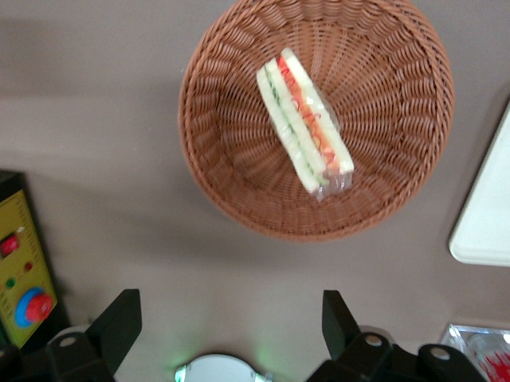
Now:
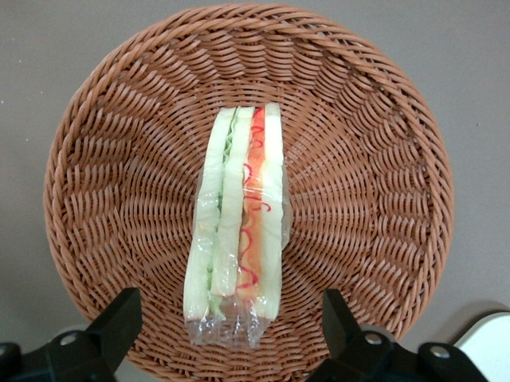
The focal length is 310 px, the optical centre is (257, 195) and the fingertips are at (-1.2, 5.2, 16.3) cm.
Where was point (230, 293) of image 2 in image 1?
[324, 169]
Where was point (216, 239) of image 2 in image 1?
[302, 148]
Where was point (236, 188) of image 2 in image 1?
[295, 116]
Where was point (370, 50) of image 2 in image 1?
out of view
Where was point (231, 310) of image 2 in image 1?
[329, 177]
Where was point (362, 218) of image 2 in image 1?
[391, 106]
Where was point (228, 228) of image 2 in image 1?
[304, 139]
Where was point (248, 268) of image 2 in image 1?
[327, 152]
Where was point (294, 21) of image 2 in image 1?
out of view
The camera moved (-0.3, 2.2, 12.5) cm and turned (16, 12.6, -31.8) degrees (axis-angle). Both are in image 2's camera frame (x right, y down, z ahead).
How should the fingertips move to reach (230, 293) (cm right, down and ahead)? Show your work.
Match in image 1: (324, 169)
Lens distortion: small
With the camera's turn undone = (324, 169) rotated by (-16, -12.6, 31.8) degrees = (239, 273)
Disparity in y = 273 - 293 = -20 px
Pixels from centre = 273 - 195 = 78 px
Depth = (focal length * move down - pixels from centre * move ahead) / disparity = (310 * 2.2 - 78 * 12.5) / (-20) = (682 - 975) / (-20) = -293 / (-20) = 14.7 cm
Right of the camera = (x - centre x) * depth / focal length = (230 - 257) * 14.7 / 310 = -1.3 cm
Down from the camera = (y - centre y) * depth / focal length = (293 - 195) * 14.7 / 310 = 4.6 cm
Offset = (right, down, depth) - fingertips = (-1.3, 4.6, 14.7) - (-1.2, 5.2, 16.3) = (-0.1, -0.6, -1.6) cm
Between the fingers? yes
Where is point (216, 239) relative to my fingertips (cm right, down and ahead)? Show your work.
Match in image 1: (302, 148)
Lens distortion: small
With the camera's turn undone = (302, 148) rotated by (-16, -12.6, 31.8) degrees = (231, 243)
Disparity in x = 231 - 216 = 15 px
Pixels from centre = 231 - 257 = -26 px
Depth = (focal length * move right - pixels from centre * move ahead) / disparity = (310 * (-0.3) - (-26) * 12.5) / 15 = (-93 - (-325)) / 15 = 232 / 15 = 15.5 cm
Right of the camera = (x - centre x) * depth / focal length = (216 - 257) * 15.5 / 310 = -2.0 cm
Down from the camera = (y - centre y) * depth / focal length = (239 - 195) * 15.5 / 310 = 2.2 cm
Offset = (right, down, depth) - fingertips = (-2.0, 2.2, 15.5) - (-1.2, 5.2, 16.3) = (-0.8, -3.0, -0.8) cm
Between the fingers? no
